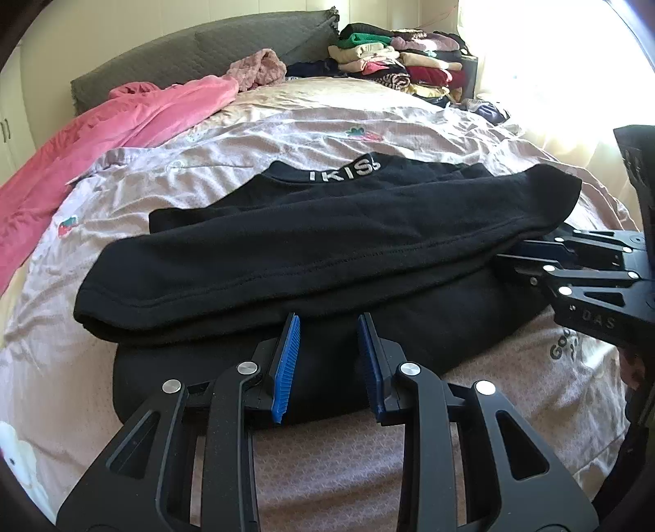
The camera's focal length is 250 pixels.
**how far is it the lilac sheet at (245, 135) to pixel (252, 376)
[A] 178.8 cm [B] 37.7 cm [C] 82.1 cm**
B

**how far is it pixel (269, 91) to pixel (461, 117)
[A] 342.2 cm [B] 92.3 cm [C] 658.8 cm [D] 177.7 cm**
B

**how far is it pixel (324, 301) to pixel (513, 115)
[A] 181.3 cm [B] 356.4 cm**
A

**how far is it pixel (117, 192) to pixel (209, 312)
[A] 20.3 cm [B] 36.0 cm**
B

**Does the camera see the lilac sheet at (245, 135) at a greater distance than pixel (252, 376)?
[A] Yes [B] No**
A

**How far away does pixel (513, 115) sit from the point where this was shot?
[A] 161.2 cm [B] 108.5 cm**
B

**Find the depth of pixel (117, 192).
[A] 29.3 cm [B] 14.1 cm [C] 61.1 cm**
A

